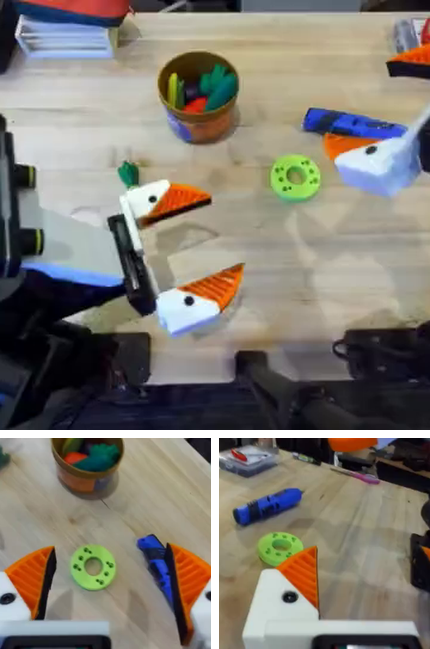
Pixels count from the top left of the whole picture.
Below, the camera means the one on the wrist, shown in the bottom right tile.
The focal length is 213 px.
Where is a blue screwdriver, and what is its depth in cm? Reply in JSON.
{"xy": [267, 504], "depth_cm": 50.3}
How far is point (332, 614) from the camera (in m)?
0.336
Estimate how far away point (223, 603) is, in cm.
31.8
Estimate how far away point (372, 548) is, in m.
0.501
